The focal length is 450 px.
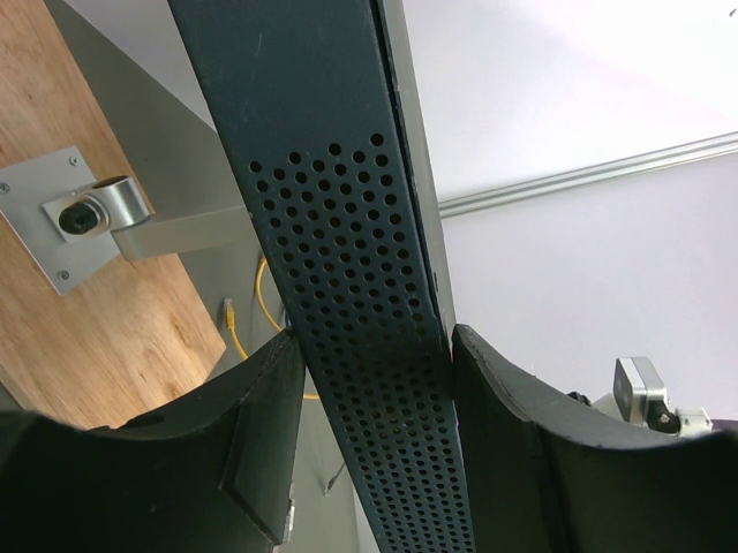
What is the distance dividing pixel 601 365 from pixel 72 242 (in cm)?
87.7

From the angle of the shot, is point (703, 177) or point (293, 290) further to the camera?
point (703, 177)

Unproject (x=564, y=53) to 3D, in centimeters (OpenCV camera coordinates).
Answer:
(25.7, -30.3, 60.4)

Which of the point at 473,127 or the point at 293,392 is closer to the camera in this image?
the point at 293,392

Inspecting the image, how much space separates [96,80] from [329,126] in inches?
18.55

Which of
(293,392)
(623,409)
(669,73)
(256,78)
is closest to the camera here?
(256,78)

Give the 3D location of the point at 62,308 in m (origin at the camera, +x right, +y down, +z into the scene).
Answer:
(-0.246, 0.024, 0.352)

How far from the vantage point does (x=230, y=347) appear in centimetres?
58.0

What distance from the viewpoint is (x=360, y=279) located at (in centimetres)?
11.7

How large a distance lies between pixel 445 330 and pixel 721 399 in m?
0.94

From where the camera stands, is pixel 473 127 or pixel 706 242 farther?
pixel 706 242

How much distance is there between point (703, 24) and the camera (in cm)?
58.5

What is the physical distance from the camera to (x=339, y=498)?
821 millimetres

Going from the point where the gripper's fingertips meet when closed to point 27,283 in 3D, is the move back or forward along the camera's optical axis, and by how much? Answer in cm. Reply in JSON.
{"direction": "forward", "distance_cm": 17.9}

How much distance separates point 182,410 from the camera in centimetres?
7.9

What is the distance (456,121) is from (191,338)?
20.29 inches

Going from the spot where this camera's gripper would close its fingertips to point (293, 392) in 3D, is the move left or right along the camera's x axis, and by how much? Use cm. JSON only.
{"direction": "left", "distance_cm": 2.2}

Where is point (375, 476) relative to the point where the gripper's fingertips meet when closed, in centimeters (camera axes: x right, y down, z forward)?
(-0.1, 5.0, 0.7)

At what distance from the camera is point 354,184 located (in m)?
0.10

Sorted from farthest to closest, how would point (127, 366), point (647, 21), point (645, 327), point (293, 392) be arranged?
point (645, 327)
point (647, 21)
point (127, 366)
point (293, 392)

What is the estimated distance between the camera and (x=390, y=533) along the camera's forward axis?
173 mm

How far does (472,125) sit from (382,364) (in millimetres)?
692

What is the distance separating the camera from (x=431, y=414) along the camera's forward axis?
138 millimetres

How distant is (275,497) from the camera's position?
0.10m

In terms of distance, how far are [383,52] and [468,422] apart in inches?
3.34

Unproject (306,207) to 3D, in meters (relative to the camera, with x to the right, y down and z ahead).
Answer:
(-0.017, -0.017, 0.109)

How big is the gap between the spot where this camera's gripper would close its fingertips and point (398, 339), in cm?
2.5
